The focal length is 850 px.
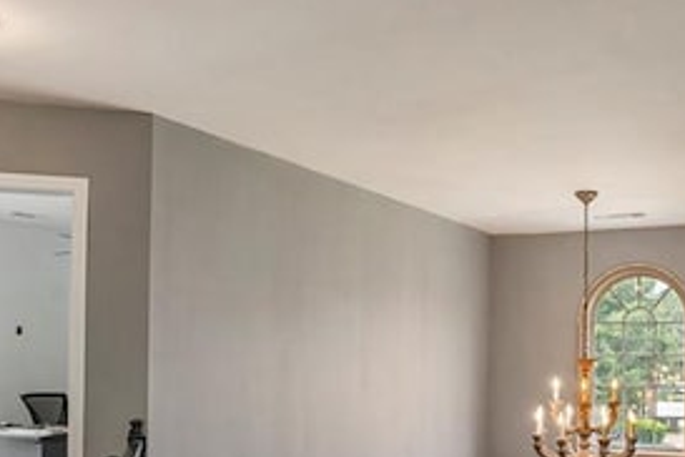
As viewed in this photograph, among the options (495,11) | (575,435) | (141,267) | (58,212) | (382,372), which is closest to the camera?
(495,11)

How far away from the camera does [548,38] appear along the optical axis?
2.96 meters

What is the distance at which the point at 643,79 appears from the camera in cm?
330

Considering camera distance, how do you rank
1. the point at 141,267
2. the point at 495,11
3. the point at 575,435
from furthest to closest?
the point at 575,435, the point at 141,267, the point at 495,11

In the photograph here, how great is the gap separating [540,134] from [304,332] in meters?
1.90

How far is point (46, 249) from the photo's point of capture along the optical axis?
27.6 feet

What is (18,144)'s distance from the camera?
4097mm

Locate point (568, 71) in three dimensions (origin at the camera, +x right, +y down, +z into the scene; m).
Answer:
(0.88, -0.61, 3.28)

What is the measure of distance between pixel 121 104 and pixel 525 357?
15.1 ft

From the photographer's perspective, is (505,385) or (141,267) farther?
(505,385)

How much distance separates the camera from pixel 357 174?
540cm

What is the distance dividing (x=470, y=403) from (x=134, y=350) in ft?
13.1

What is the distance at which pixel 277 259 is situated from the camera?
4.98m

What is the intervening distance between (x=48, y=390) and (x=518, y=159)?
17.8 ft

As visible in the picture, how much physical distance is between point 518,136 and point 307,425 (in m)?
2.17

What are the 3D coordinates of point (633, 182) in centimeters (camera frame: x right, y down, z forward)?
(185, -30, 524)

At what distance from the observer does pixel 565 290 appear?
7322 mm

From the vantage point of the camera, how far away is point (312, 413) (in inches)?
205

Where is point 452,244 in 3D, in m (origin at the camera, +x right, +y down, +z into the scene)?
(0.94, 0.14, 7.06)

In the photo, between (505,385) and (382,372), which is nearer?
(382,372)

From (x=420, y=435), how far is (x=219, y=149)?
299cm

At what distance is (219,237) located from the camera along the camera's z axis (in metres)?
4.55

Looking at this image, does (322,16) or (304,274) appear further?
(304,274)
